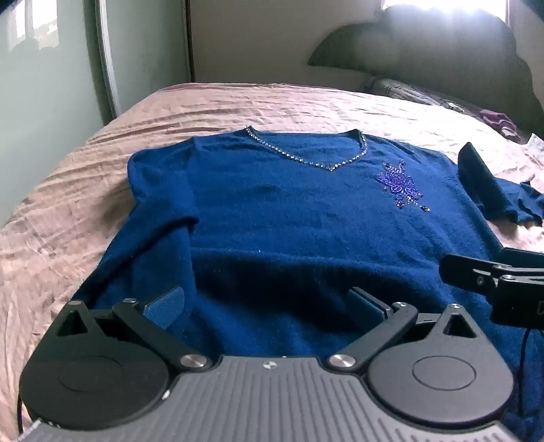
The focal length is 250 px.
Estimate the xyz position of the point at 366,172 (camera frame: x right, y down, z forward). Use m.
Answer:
(0.131, -0.074, 0.324)

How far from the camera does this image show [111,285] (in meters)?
0.161

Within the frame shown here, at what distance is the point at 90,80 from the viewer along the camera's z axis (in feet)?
2.031

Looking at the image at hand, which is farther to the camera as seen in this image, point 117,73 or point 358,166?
point 117,73

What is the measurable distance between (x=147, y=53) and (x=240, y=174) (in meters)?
1.103

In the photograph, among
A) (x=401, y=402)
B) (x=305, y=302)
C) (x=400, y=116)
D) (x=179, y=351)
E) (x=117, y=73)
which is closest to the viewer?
(x=401, y=402)

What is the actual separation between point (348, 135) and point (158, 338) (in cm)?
43.1

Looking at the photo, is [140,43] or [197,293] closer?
[197,293]

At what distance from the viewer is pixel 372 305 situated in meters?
0.109

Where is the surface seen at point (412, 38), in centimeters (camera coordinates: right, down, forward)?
(85.7, -113.9, 102.5)

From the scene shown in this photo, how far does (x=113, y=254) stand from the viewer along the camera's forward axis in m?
0.171

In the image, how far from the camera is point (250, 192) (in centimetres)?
27.8

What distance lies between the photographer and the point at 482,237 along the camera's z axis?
0.774ft

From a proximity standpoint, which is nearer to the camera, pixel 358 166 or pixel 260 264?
pixel 260 264

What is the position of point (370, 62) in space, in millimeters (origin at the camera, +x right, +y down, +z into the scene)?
(605, -991, 1203)

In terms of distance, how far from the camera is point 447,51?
3.270 feet

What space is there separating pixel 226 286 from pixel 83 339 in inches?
4.86

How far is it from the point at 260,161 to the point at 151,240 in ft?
0.638

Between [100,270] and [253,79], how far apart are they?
1556 mm

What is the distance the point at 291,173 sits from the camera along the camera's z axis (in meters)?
0.312

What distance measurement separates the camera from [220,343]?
14.3 cm

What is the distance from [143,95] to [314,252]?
1.159m

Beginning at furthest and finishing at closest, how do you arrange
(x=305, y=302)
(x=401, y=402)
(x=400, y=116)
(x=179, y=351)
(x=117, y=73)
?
1. (x=117, y=73)
2. (x=400, y=116)
3. (x=305, y=302)
4. (x=179, y=351)
5. (x=401, y=402)
